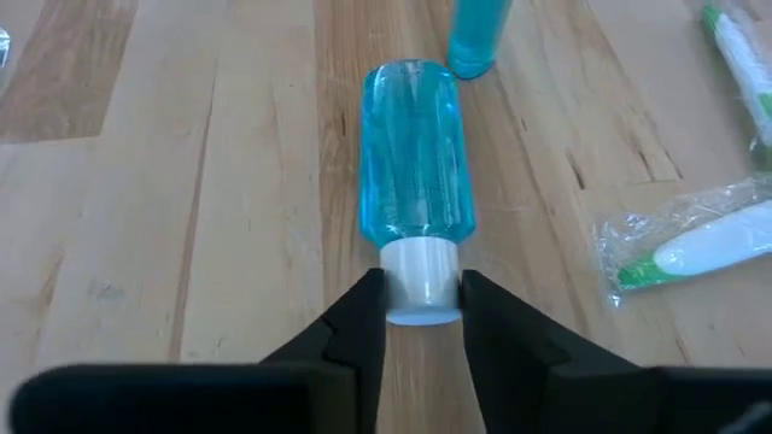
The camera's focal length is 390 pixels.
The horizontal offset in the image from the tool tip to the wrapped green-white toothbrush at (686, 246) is 8 cm to the right.
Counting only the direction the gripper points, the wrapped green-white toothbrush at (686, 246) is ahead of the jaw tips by 1 cm.
